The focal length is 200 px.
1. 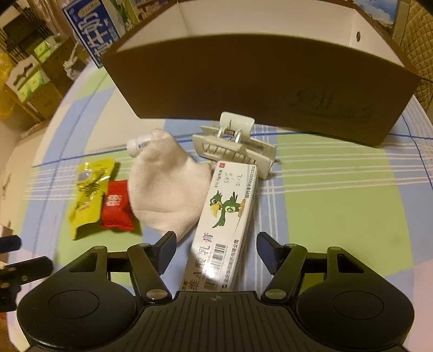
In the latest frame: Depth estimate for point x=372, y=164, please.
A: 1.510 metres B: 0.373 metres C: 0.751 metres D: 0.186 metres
D
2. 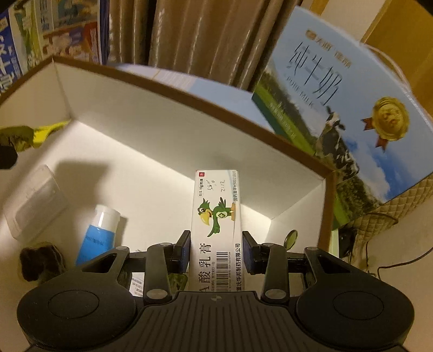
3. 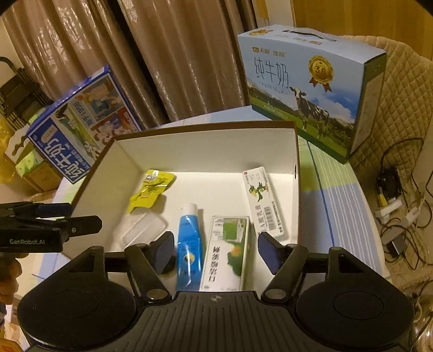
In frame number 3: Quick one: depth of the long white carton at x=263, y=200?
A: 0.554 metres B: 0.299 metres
B
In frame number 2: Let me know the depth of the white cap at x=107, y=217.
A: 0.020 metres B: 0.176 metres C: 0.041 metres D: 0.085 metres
B
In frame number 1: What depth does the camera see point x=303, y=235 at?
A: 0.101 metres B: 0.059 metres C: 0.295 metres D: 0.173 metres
D
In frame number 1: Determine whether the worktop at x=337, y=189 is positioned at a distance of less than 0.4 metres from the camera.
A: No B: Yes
B
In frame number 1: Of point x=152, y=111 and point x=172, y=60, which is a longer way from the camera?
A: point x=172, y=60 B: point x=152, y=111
B
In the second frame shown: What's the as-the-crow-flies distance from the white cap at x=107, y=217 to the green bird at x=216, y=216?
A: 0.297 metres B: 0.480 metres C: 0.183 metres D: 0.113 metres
D
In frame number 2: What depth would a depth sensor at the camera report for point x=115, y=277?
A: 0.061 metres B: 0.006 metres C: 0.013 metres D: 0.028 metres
A
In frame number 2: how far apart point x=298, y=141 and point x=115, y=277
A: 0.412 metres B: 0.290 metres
B
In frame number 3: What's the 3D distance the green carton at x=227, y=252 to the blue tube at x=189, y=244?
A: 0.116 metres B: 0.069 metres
B
